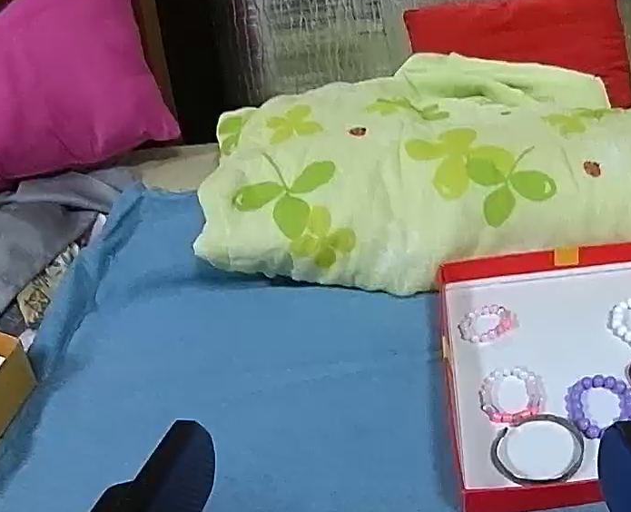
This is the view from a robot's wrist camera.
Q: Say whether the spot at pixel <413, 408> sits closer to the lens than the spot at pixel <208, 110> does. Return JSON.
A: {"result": true}
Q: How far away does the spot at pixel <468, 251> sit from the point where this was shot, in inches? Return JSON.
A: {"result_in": 21}
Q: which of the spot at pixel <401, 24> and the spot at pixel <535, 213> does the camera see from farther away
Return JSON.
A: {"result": "spot at pixel <401, 24>"}
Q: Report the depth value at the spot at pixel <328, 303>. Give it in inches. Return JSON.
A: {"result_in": 22}
